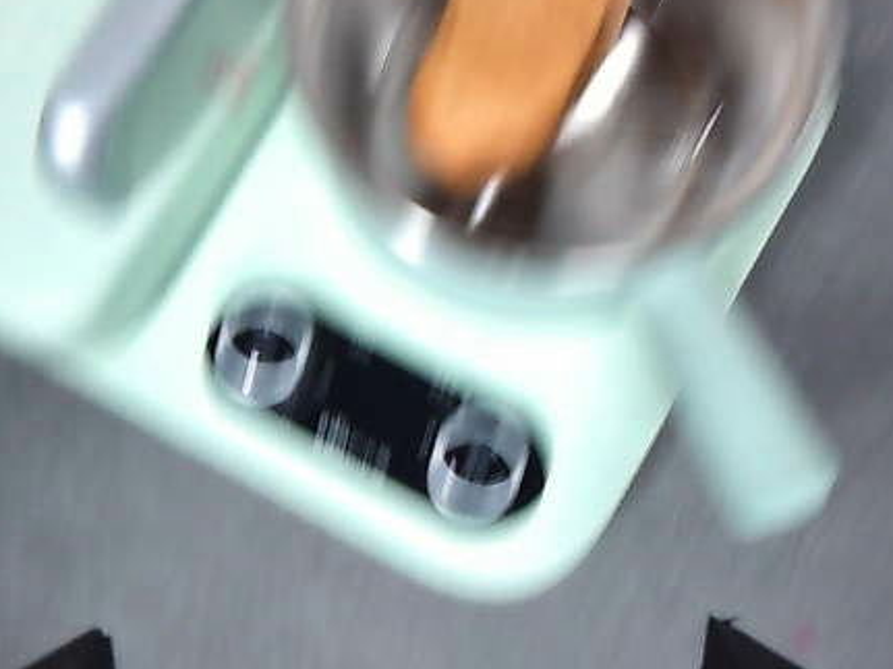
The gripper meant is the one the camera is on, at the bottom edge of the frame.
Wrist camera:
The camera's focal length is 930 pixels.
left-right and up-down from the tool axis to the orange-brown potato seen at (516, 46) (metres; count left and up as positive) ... [-0.031, 0.079]
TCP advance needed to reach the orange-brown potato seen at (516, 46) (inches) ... 7.4
